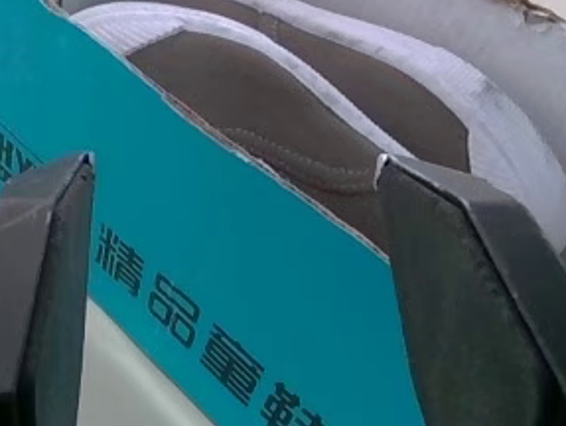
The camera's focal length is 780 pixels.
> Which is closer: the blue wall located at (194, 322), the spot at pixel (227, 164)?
The spot at pixel (227, 164).
